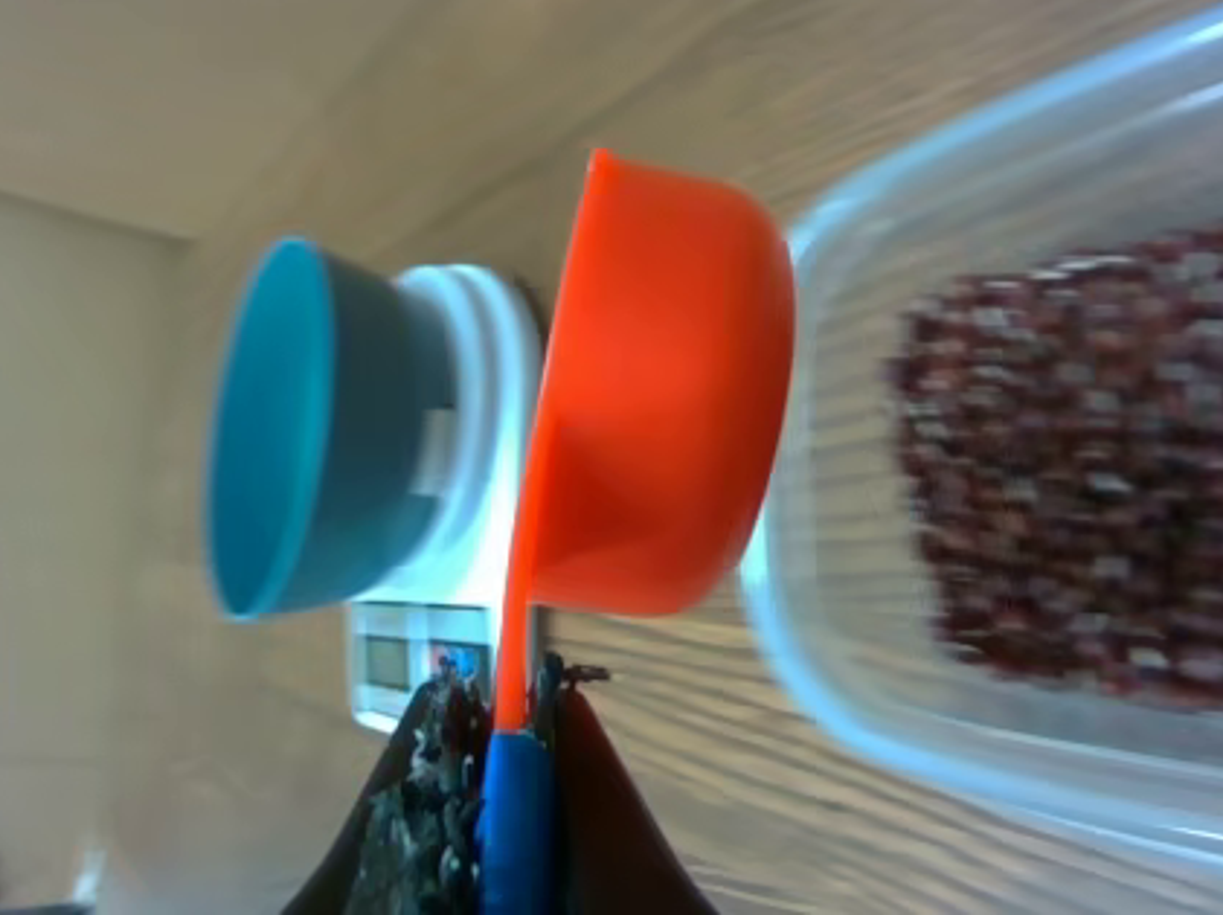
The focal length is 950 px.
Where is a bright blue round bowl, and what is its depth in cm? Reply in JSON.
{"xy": [341, 367], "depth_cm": 34.9}
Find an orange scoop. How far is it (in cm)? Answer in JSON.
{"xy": [657, 422], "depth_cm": 11.5}
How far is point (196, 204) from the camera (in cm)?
100.9
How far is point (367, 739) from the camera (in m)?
0.505
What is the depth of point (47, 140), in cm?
87.4
